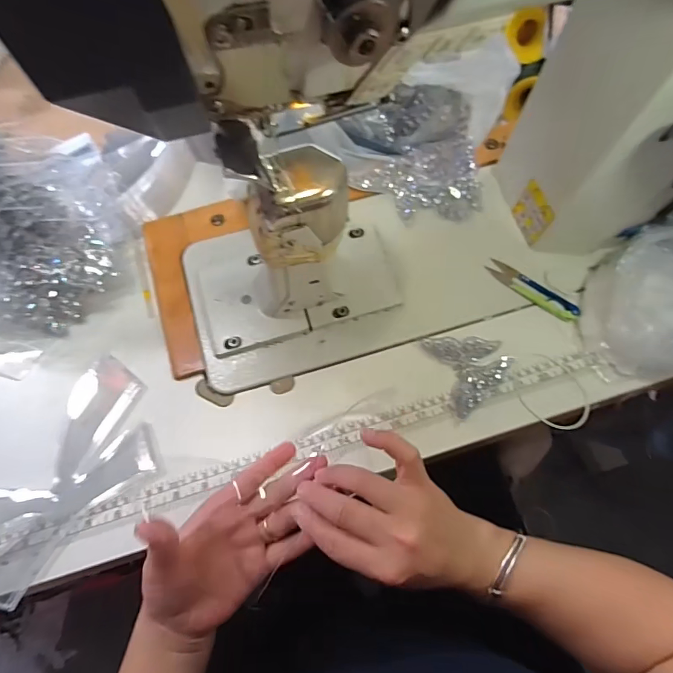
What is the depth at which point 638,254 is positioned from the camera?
0.392 metres

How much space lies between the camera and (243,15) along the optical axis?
0.165 metres

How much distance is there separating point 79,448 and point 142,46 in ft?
1.218

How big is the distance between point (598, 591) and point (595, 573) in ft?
0.040

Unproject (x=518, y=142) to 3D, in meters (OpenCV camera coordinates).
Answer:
(0.184, -0.196, 0.450)

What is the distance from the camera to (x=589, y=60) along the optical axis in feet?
1.098

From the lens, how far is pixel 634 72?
30.4 centimetres

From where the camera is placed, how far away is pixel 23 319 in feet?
1.506

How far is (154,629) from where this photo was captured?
321 millimetres

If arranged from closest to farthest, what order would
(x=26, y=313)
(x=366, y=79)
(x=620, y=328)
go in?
(x=366, y=79) < (x=620, y=328) < (x=26, y=313)

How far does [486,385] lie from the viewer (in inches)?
16.74

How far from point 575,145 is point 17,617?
1133 mm

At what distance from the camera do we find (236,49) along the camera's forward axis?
0.185 metres

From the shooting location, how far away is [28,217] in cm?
42.2

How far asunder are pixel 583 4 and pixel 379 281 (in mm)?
272

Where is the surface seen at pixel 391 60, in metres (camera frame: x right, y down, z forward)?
(0.027, -0.134, 0.215)

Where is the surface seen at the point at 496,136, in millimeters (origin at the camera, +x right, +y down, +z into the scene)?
(206, -258, 574)

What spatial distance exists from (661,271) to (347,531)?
13.89 inches

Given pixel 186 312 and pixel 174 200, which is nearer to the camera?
pixel 186 312

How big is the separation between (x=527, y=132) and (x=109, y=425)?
494mm

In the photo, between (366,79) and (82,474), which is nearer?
(366,79)

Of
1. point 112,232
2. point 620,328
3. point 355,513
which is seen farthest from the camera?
point 112,232

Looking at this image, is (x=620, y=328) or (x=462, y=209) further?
(x=462, y=209)
